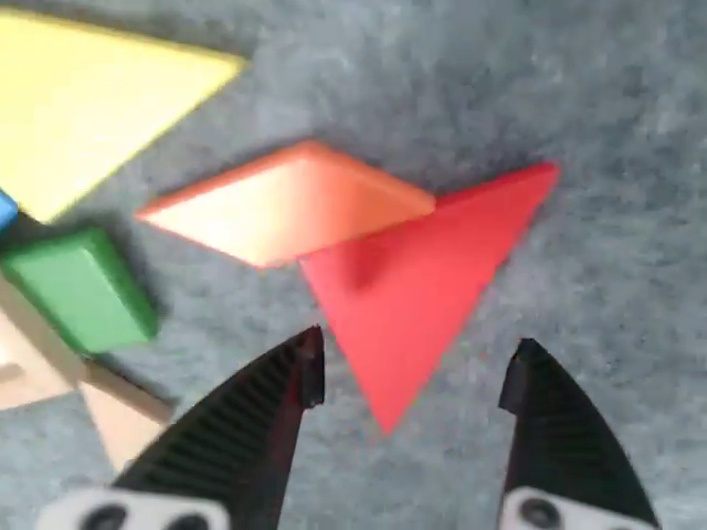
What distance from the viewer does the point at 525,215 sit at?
129 millimetres

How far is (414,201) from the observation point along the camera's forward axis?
0.127m

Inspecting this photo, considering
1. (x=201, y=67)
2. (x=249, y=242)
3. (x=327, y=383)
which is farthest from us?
(x=327, y=383)

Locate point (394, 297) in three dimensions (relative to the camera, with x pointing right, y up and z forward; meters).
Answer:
(0.014, -0.011, 0.145)

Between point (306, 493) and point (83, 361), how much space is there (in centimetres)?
9.7

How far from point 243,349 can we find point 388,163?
0.080m

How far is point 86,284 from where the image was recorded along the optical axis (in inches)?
5.60

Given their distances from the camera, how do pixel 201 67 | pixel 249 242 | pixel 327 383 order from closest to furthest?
pixel 201 67, pixel 249 242, pixel 327 383

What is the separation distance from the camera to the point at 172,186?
136 millimetres

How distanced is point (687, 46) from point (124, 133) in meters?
0.130

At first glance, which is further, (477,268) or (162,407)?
(162,407)

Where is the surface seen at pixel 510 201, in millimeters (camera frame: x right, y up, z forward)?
(41, 15, 126)

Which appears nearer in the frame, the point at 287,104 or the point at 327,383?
the point at 287,104

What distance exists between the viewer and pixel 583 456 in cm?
8.5

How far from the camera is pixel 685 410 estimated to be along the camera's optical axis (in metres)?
0.164

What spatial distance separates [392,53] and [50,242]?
10.8 centimetres

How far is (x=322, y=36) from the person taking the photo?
0.376ft

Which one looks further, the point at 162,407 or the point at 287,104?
the point at 162,407

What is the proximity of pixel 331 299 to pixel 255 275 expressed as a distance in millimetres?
25

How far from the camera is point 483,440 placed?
0.178 m

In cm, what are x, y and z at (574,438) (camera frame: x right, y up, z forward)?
(4.0, -3.2, 9.0)

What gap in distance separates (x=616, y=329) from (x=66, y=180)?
159 mm

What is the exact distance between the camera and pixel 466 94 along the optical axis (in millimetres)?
120
